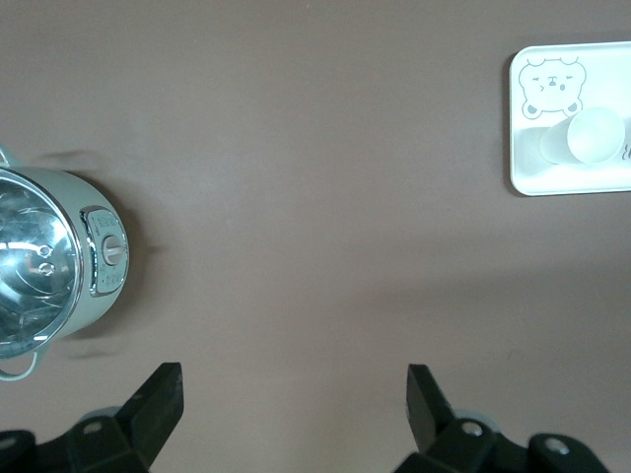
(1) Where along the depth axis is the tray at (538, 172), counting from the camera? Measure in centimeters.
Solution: That's 59 centimeters.
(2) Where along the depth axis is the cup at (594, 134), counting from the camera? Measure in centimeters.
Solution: That's 51 centimeters.
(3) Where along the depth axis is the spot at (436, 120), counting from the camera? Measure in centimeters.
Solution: That's 58 centimeters.
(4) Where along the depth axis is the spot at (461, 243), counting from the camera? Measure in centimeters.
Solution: That's 60 centimeters.
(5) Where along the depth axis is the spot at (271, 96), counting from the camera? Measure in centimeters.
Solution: That's 58 centimeters.
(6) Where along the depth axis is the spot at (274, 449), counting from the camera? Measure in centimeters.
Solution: That's 63 centimeters.
